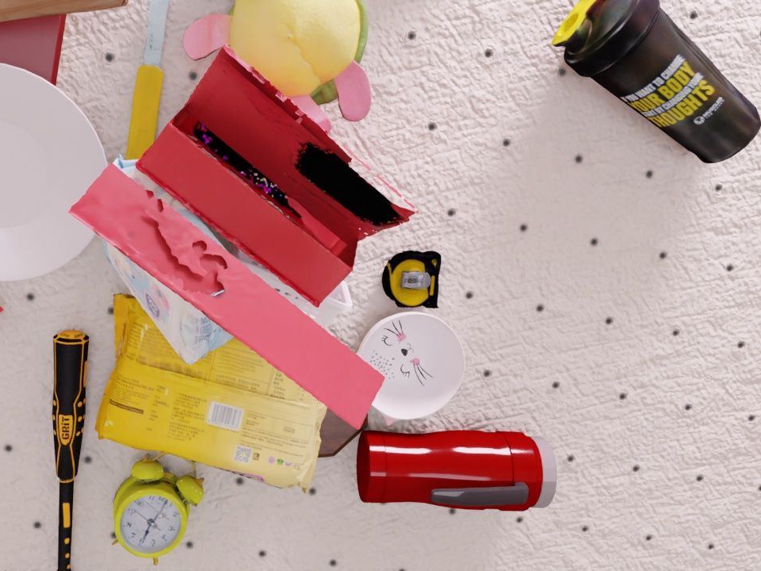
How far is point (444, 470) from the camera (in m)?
0.732
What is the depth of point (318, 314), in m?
0.711
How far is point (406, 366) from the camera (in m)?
0.749
